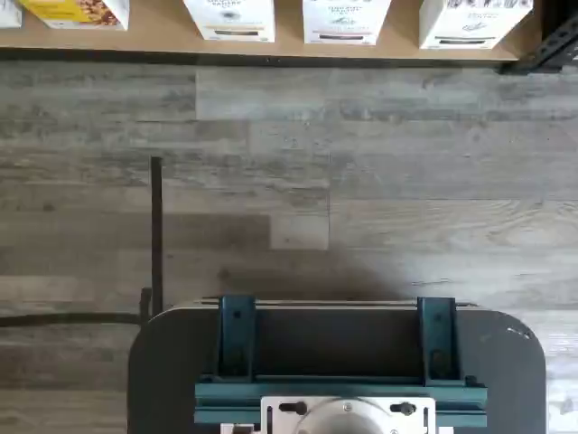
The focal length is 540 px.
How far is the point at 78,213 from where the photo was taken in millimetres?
1005

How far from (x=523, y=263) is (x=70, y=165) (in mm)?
840

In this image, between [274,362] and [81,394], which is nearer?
[274,362]

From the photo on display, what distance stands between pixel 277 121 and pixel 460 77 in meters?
0.34

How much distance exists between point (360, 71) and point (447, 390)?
0.60 metres

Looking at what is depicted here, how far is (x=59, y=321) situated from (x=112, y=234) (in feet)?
0.61

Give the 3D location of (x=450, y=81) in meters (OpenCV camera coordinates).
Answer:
(0.277, -0.261, 0.988)

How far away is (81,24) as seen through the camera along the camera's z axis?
2.951 feet

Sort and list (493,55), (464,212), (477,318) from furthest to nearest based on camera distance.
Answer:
(464,212) → (493,55) → (477,318)

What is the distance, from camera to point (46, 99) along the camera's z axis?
39.55 inches

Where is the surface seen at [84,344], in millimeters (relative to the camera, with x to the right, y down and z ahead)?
(-390, 215, 1007)

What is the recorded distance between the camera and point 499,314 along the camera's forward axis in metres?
0.67

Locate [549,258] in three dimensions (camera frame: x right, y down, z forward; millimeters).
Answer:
(454, 56, 984)

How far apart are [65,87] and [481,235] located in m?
0.80

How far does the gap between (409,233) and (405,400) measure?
432mm

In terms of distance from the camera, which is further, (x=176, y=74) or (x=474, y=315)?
(x=176, y=74)

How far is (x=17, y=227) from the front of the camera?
3.308ft

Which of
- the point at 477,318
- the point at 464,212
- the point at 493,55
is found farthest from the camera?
the point at 464,212

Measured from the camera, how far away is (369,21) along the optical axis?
0.81m

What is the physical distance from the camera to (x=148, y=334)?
666 mm

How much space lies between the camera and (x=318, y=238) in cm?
99.0

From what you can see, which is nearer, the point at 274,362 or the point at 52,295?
the point at 274,362

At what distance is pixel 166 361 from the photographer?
2.179 feet
